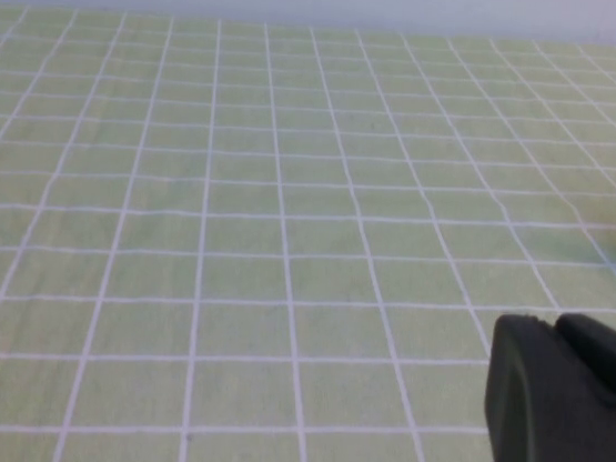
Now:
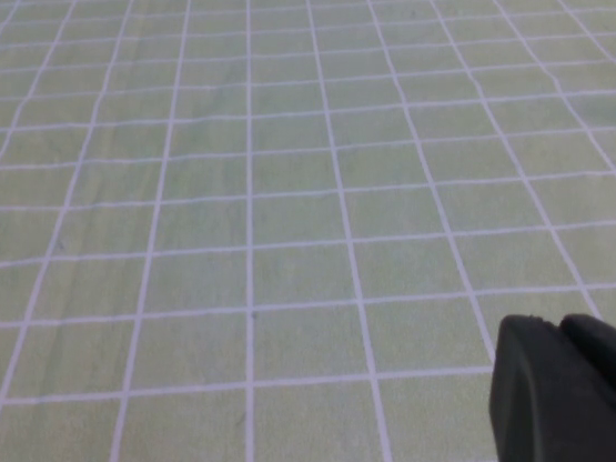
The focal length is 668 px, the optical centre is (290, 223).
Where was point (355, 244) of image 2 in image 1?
[301, 364]
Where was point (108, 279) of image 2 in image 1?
[36, 382]
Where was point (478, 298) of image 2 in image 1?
[421, 435]
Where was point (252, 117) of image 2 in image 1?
[207, 215]
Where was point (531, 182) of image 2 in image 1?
[476, 312]
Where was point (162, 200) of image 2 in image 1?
[105, 297]
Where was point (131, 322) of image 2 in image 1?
[55, 435]
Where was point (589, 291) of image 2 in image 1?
hidden
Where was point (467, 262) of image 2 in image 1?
[412, 394]
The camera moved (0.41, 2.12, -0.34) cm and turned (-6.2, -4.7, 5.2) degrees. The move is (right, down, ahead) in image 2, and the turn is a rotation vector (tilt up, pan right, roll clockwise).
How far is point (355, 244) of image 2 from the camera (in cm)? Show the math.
Same point in image 1: (301, 364)
Lens distortion: small
Without the rotation = (301, 364) rotated by (6.2, 4.7, -5.2) degrees = (365, 286)
Disparity in y = 286 - 244 = 42 px
Pixels from centre = 286 - 223 = 63 px
Depth = (focal length · move down - pixels from centre · move ahead) / disparity = (668 · 2.12 - 63 · (-0.34)) / 42 = (1416.16 - (-21.42)) / 42 = 1437.58 / 42 = 34.2 cm
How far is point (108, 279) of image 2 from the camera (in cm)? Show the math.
Same point in image 1: (36, 382)
Lens distortion: small
Without the rotation = (36, 382) rotated by (6.2, 4.7, -5.2) degrees = (113, 323)
Disparity in y = 323 - 279 = 44 px
Pixels from centre = 323 - 223 = 100 px
Depth = (focal length · move down - pixels from centre · move ahead) / disparity = (668 · 2.12 - 100 · (-0.34)) / 44 = (1416.16 - (-34)) / 44 = 1450.16 / 44 = 33.0 cm
